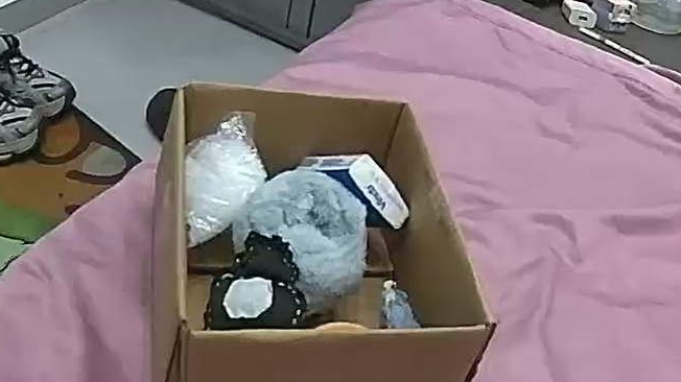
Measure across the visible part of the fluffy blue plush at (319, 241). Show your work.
Real size ≈ 8.1 cm
Endpoints: (257, 190), (361, 276)
Size in pixels = √((361 − 257)² + (276 − 190)²) = 135 px
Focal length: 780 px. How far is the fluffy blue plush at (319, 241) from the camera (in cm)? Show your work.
Distance from the camera = focal length × real size / size in pixels = 780 × 8.1 / 135 = 46.8 cm
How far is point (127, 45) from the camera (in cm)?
161.3
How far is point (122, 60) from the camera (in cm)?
157.4
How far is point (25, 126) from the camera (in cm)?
123.8
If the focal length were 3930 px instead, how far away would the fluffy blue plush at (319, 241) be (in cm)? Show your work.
Distance from the camera = focal length × real size / size in pixels = 3930 × 8.1 / 135 = 235.8 cm
